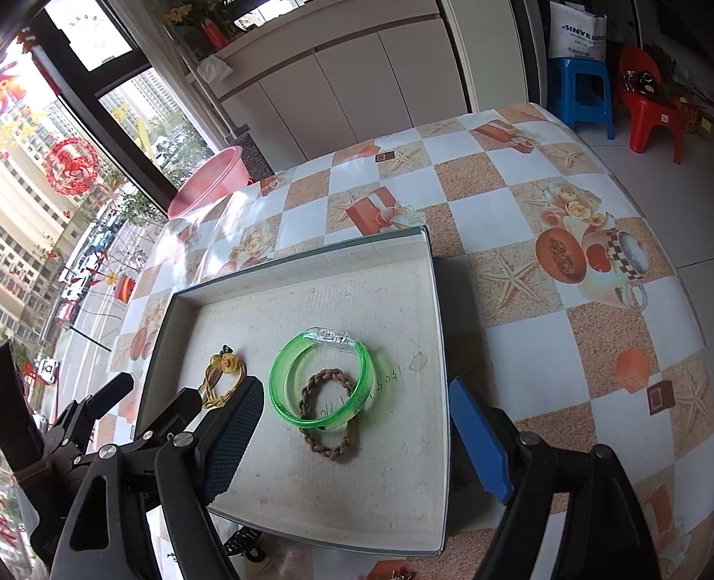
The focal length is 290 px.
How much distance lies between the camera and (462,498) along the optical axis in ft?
0.42

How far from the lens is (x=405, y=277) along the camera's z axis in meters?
0.23

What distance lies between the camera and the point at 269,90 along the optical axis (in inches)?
42.03

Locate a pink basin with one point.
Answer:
(210, 182)

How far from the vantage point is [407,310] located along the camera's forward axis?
21.0 centimetres

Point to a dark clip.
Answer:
[243,544]

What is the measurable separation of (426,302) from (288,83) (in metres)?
1.33

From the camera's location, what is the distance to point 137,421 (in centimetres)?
21.0

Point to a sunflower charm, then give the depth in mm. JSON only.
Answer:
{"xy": [224, 377], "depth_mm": 239}

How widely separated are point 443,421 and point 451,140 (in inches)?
12.28

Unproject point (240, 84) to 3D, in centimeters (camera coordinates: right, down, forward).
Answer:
(-53.4, -96.5, 101.9)

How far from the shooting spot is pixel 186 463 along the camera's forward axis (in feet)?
0.20

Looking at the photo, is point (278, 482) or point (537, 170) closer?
point (278, 482)

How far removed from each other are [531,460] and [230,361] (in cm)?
24.0

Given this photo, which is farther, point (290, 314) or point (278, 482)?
point (290, 314)

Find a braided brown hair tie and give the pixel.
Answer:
[307, 392]

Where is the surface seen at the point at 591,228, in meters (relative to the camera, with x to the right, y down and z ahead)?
(0.196, -0.054, 0.179)

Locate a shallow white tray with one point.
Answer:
(433,315)

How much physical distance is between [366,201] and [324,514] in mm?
290

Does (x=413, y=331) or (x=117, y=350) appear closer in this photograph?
(x=413, y=331)

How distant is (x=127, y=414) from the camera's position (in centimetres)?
26.4

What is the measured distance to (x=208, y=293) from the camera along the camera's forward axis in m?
0.29
